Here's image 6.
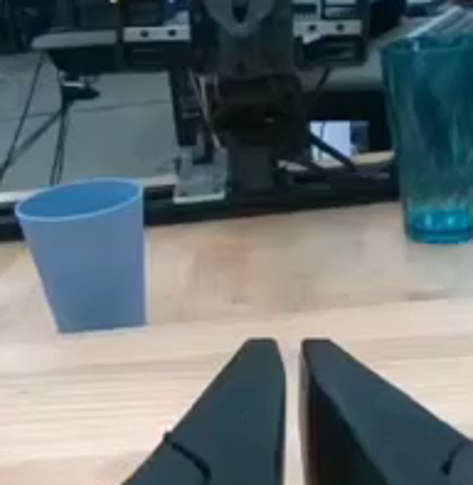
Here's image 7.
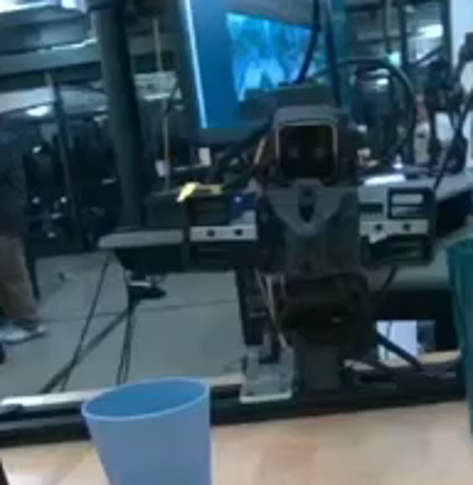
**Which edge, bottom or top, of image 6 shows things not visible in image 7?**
bottom

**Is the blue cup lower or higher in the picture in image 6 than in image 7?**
higher

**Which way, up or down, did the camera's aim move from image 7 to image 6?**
down

